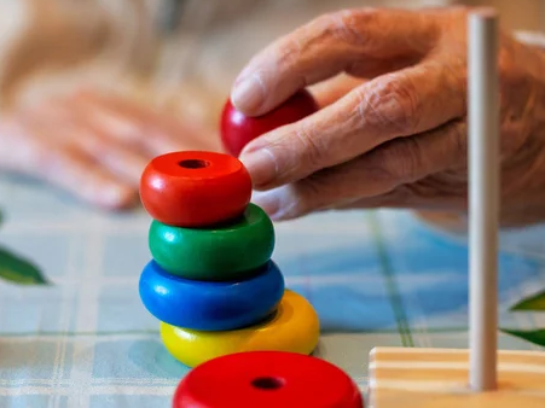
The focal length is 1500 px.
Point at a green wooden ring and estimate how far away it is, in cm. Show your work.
Location: (214, 246)
Edge pixels: (151, 254), (273, 240)
Span in the image = √((273 - 151)² + (254 - 240)²) = 123 px
Real span ≈ 4.5 cm
Distance = focal length × real span / span in the image = 1500 × 4.5 / 123 = 54.9 cm
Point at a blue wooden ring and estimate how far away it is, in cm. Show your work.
Location: (210, 298)
Edge pixels: (140, 298), (280, 298)
Span in the image = 280 - 140 = 140 px
Real span ≈ 5.1 cm
Distance = focal length × real span / span in the image = 1500 × 5.1 / 140 = 54.6 cm
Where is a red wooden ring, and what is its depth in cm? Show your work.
Location: (195, 188)
Edge pixels: (140, 188), (250, 187)
Span in the image = √((250 - 140)² + (188 - 187)²) = 110 px
Real span ≈ 4.0 cm
Distance = focal length × real span / span in the image = 1500 × 4.0 / 110 = 54.5 cm
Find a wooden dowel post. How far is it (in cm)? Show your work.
Location: (482, 194)
Edge pixels: (482, 10), (482, 390)
Span in the image = 390 - 10 = 380 px
Real span ≈ 11.9 cm
Distance = focal length × real span / span in the image = 1500 × 11.9 / 380 = 47.0 cm
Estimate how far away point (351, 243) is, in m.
0.719
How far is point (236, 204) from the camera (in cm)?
54.7
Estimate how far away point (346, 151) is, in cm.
58.6
